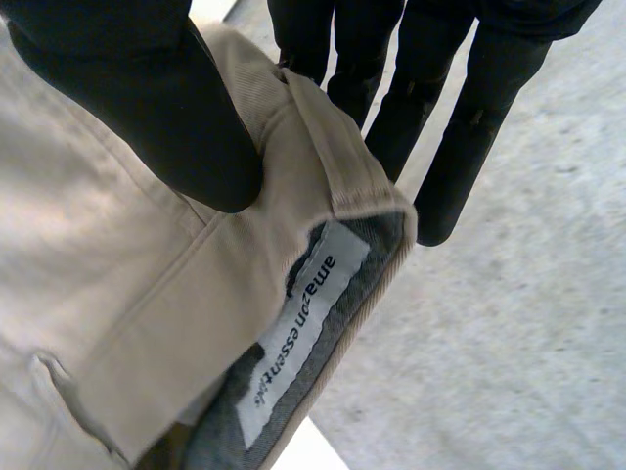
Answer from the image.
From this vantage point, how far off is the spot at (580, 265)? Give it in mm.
Its depth is about 510 mm.

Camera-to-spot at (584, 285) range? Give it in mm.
It's roughly 510 mm from the lens.

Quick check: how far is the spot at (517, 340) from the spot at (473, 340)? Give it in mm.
That's roughly 60 mm.

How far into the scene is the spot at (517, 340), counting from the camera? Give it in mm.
The spot at (517, 340) sits about 552 mm away.

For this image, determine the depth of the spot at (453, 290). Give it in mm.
It's 600 mm away.

